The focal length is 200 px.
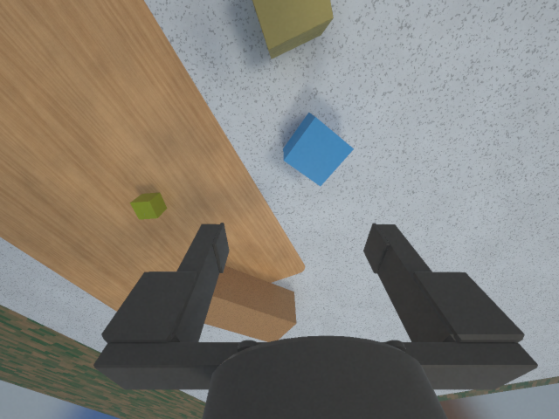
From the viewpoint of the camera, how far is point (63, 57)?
199 mm

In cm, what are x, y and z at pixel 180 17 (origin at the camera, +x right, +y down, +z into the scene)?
(-9.3, -18.0, 18.4)

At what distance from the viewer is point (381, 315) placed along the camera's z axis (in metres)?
0.430

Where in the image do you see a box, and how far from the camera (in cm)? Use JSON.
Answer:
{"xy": [251, 306], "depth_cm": 31.5}

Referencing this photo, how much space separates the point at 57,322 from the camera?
450mm

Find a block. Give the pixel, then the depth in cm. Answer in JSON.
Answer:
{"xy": [315, 150], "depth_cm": 19.7}

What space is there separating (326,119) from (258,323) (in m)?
0.328

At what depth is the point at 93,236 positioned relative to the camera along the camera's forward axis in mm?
319

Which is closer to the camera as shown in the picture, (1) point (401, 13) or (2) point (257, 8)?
(2) point (257, 8)

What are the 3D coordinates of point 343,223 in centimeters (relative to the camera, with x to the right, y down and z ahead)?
(9.9, 2.1, 30.3)

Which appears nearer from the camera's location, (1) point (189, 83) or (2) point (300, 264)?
(1) point (189, 83)

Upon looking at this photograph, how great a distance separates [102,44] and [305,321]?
1.766ft

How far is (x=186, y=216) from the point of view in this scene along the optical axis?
0.298 meters

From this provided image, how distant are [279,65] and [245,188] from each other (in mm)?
147

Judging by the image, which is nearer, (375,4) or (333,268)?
(375,4)

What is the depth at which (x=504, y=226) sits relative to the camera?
1.002 ft

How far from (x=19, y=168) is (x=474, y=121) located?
0.574 meters

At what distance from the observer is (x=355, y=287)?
1.253 ft

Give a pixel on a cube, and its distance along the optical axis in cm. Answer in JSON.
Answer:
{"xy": [292, 22], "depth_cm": 14.7}

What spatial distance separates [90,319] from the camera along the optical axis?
1.449ft
